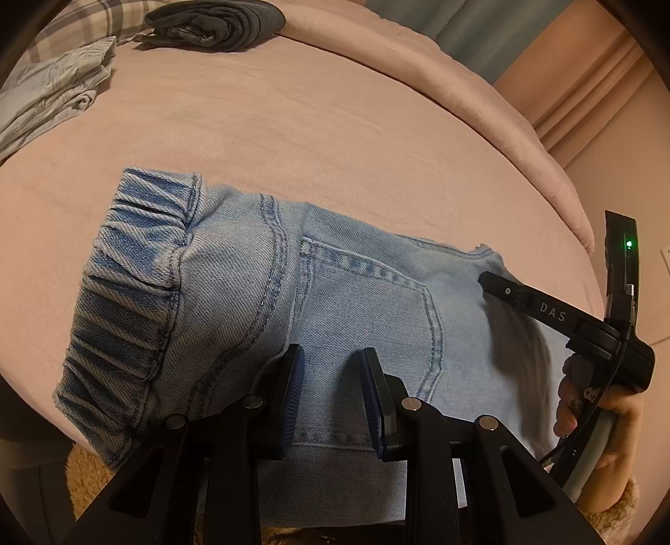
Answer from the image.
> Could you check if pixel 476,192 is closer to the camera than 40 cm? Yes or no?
Yes.
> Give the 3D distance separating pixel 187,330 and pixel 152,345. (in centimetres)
1.6 cm.
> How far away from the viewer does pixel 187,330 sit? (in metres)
0.087 m.
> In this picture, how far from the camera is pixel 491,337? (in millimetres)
186 mm.
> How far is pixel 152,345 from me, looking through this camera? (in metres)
0.079 m.
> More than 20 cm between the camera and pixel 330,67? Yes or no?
Yes.
